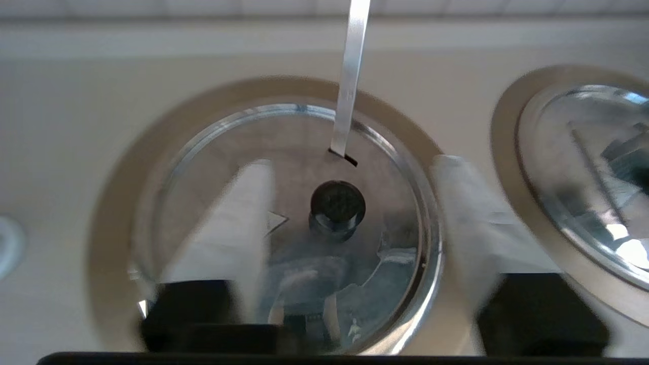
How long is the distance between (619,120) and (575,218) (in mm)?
163

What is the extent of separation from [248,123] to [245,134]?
1.3 centimetres

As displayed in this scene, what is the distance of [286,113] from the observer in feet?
1.09

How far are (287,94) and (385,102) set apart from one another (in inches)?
4.19

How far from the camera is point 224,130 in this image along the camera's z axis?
1.034 feet

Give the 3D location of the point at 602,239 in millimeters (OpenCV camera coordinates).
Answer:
(253, 47, 297)

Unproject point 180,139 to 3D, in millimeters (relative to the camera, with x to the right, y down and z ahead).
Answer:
(-133, -44, 303)

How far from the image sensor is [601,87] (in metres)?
0.39

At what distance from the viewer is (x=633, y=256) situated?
0.29 metres

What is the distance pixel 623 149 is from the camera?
35.0 centimetres

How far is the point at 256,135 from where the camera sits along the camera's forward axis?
317mm

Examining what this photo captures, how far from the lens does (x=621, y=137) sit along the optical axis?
0.36 m

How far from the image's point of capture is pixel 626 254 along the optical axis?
0.29 metres
